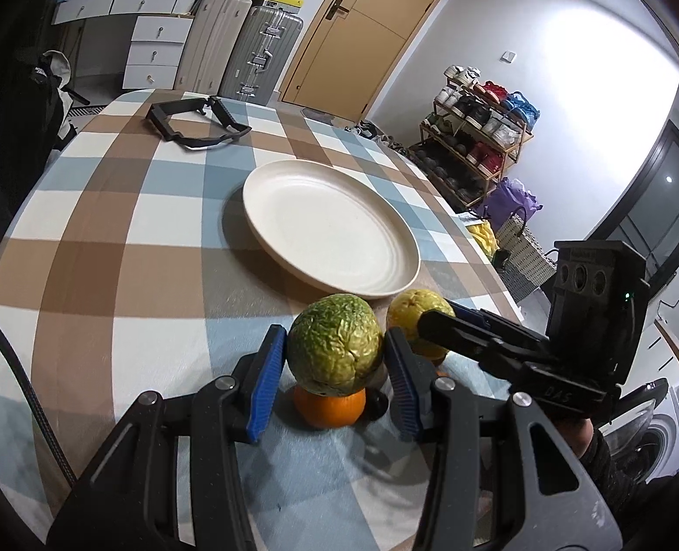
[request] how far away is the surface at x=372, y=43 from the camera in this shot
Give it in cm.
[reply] 168.6 cm
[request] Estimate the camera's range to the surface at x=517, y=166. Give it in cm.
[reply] 137.6 cm
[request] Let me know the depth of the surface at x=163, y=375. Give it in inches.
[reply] 4.9 in
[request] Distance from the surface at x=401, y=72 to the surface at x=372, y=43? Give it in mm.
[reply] 450 mm
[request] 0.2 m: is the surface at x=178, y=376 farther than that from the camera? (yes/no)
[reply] No
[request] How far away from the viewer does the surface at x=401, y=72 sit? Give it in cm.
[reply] 200.4 cm
